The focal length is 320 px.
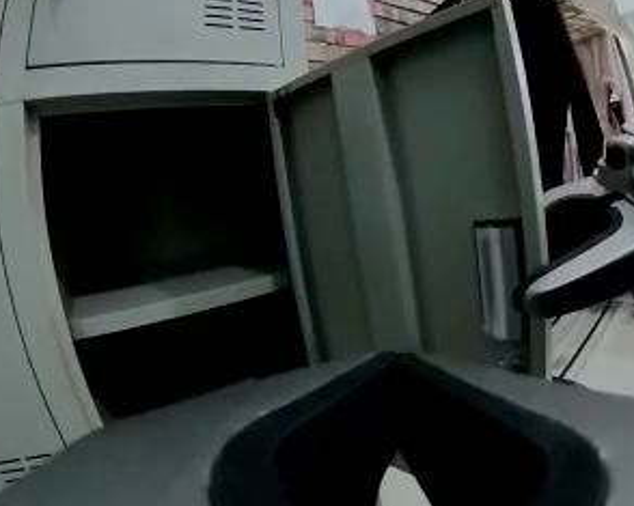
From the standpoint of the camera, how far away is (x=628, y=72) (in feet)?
2.75

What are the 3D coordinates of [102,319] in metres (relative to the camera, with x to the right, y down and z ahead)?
(-0.211, 0.070, 0.307)

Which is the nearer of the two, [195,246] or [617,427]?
[617,427]

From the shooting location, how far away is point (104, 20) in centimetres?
24.7

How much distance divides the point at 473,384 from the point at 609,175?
0.689 ft

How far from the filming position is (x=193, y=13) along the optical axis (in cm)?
28.1

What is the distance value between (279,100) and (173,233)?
36.1 cm

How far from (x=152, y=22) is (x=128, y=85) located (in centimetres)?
7.0

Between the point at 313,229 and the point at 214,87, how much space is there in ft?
0.60

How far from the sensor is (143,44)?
0.27 meters

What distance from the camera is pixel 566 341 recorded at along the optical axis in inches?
47.13

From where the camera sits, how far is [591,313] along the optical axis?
4.388 ft

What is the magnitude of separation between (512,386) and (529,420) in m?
0.01

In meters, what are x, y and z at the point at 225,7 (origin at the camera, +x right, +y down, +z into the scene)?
(-0.111, -0.258, 0.293)

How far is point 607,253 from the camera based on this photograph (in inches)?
5.10

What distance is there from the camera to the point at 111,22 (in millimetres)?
251

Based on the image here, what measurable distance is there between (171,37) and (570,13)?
123.9 cm

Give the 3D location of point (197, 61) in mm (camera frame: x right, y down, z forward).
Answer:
(-128, -187, 292)

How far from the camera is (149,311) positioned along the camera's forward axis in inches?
13.11
